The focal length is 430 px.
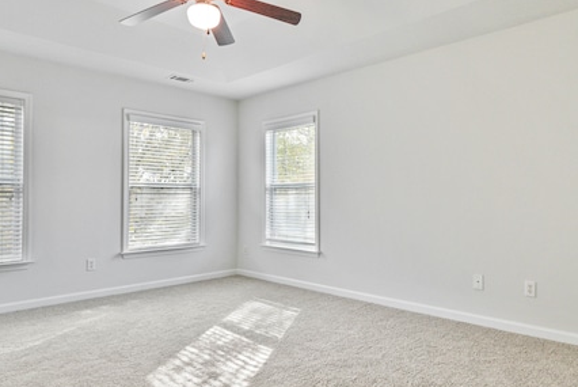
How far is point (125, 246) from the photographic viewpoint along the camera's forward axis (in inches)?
198

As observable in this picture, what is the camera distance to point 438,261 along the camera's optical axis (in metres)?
3.82

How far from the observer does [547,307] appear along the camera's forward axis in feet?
10.3

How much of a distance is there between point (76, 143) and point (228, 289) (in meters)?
2.28

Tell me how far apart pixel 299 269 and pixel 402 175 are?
1.83 metres

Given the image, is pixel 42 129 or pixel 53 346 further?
pixel 42 129

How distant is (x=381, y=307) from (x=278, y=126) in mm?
2614

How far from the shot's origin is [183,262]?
553 cm

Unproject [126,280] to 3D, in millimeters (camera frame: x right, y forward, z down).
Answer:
(-1858, 5035, 1013)

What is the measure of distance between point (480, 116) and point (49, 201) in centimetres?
423

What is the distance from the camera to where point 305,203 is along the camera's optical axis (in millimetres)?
5164

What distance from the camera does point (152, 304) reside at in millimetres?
4391

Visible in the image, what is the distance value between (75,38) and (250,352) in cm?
318

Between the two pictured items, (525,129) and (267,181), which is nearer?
(525,129)

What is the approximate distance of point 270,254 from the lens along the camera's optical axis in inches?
220

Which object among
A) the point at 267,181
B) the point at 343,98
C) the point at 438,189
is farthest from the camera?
the point at 267,181

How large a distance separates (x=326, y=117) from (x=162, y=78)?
1.93m

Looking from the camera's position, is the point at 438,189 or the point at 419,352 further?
the point at 438,189

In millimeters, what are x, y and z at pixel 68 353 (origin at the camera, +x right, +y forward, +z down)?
(-1528, 3040, 1122)

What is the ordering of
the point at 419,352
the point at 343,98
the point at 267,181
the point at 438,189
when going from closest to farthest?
the point at 419,352, the point at 438,189, the point at 343,98, the point at 267,181

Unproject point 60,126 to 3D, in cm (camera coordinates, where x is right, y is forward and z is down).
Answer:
(-233, 461, -67)

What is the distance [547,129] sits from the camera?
317cm

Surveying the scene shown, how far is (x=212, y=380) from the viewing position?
8.24 ft
